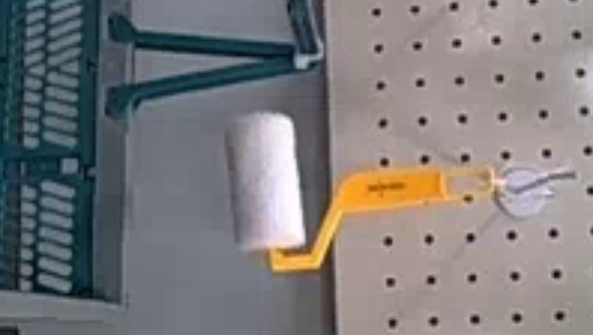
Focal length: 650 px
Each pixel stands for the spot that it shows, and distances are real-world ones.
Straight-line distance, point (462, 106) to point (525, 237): 10.6 centimetres.
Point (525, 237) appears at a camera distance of 45.2 centimetres.
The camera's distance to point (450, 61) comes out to 48.5 centimetres.
